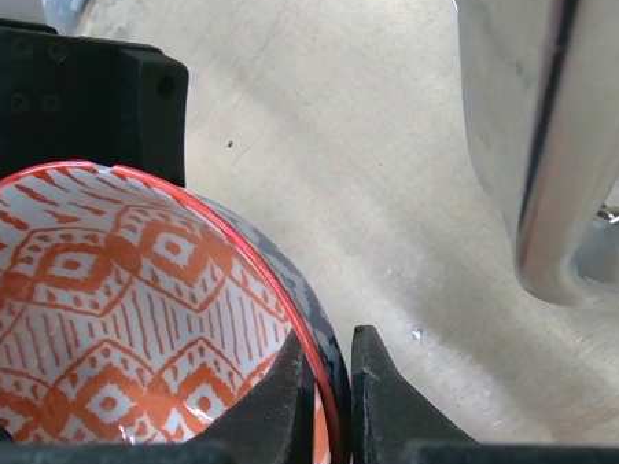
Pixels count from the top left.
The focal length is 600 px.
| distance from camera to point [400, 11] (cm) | 29.3 |
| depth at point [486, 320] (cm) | 24.2 |
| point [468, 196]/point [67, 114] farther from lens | point [468, 196] |
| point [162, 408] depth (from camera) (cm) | 17.7 |
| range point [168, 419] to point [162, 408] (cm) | 0.4 |
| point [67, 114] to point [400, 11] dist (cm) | 17.4 |
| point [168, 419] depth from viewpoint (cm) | 17.6 |
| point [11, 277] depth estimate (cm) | 16.7 |
